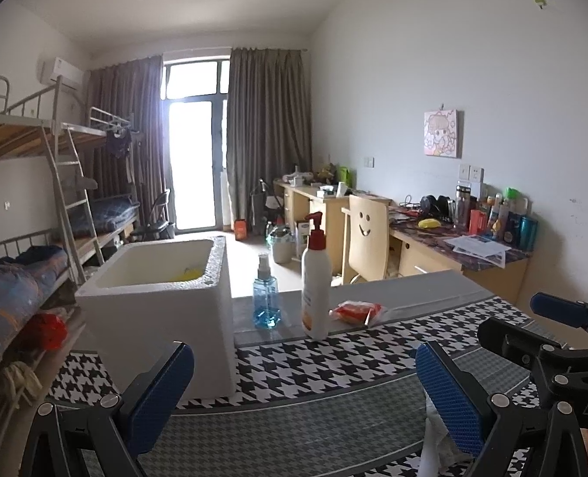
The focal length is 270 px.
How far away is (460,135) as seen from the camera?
117.6 centimetres

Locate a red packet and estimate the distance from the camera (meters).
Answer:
[357, 311], 0.424 meters

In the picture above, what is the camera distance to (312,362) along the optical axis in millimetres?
340

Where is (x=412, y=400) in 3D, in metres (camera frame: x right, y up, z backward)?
(0.145, -0.194, -0.260)

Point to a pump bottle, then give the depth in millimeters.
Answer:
(316,284), 361 millimeters

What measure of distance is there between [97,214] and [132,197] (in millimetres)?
565

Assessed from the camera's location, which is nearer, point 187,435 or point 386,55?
point 187,435

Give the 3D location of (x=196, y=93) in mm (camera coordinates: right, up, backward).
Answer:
(-1339, 2031, -3137)

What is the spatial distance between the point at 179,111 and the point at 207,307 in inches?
147.06

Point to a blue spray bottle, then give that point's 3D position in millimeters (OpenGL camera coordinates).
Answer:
(266, 297), at (-43, -91, -404)

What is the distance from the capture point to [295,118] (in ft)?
11.193

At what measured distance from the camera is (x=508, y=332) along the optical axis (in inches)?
3.70

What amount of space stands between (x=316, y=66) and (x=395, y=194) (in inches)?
93.22

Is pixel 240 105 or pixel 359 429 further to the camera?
pixel 240 105

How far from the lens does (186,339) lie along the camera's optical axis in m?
0.237

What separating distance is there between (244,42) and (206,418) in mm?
3999

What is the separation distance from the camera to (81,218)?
2.282 meters

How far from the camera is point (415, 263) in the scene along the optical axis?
36.35 inches

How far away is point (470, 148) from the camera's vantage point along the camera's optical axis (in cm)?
113.0

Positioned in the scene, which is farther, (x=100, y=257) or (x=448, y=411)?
(x=100, y=257)

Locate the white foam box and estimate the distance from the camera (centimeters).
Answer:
(162, 315), 22.4 centimeters
